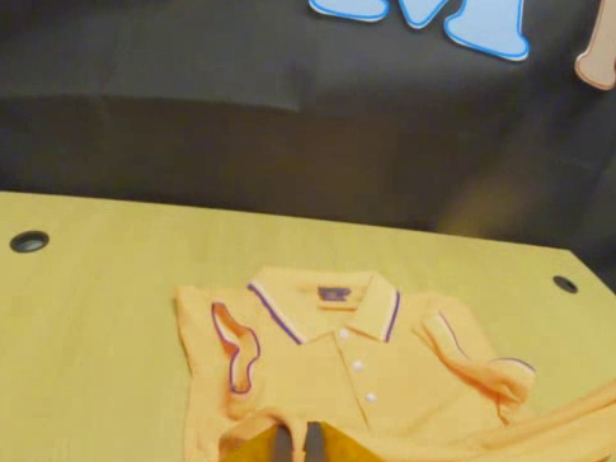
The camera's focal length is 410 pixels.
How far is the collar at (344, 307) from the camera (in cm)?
48.7
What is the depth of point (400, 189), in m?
0.664
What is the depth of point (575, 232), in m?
0.719
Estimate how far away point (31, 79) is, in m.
0.498
